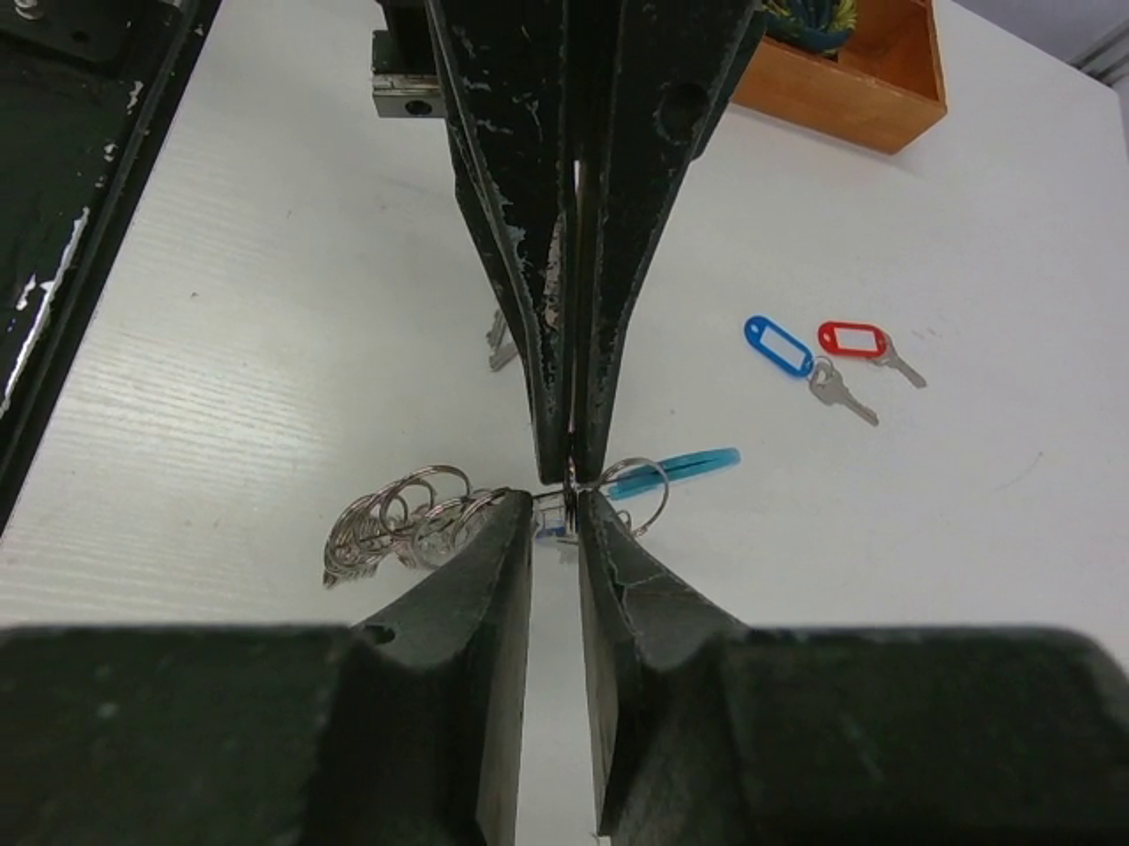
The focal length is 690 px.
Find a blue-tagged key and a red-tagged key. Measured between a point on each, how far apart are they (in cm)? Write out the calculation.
Blue-tagged key: at (766, 335), depth ≈ 39.9 cm
Red-tagged key: at (844, 339), depth ≈ 42.0 cm
Offset across the image ≈ 5.4 cm
Depth offset = 42.0 - 39.9 = 2.1 cm
Distance = √(offset across the image² + depth offset²) = √(5.4² + 2.1²) = 5.8 cm
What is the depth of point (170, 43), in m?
0.318
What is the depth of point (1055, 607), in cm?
42.8
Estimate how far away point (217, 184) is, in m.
0.310
